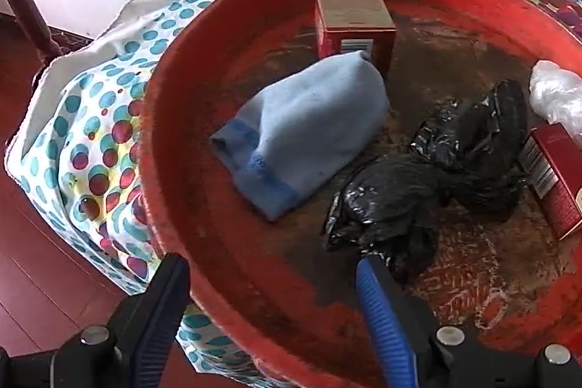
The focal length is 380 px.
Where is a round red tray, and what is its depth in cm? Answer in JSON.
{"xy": [229, 277], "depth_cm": 17.8}
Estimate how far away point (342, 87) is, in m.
0.192
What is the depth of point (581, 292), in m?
0.152
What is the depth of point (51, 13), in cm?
116.7
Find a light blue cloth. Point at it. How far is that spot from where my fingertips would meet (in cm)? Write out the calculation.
Where the fingertips would meet: at (271, 257), depth: about 13.1 cm
Light blue cloth: at (304, 127), depth: about 19.3 cm
Forward = object depth - fingertip depth = 19.3 - 13.1 = 6.2 cm
Right of the fingertips: about 1.7 cm
Down from the fingertips: about -5.0 cm
Total distance = sqrt(forward^2 + right^2 + down^2) = sqrt(6.2^2 + 1.7^2 + (-5.0)^2) = 8.1 cm
